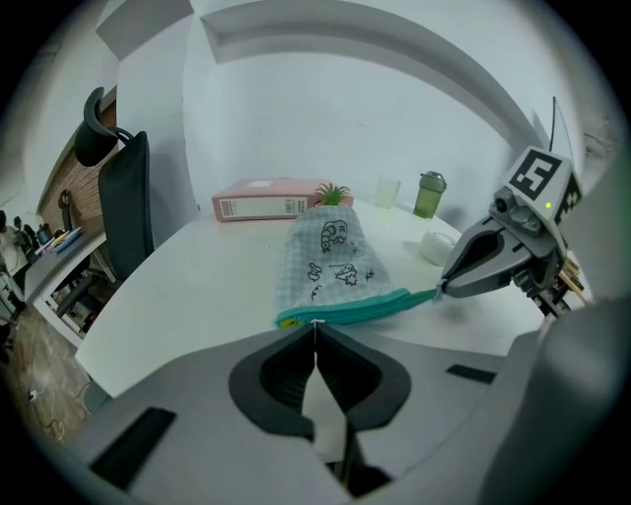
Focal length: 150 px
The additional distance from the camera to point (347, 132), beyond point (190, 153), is 0.14 m.
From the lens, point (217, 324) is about 0.12 m away.
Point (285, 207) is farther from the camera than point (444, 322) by 0.19 m.
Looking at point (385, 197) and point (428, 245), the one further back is point (385, 197).
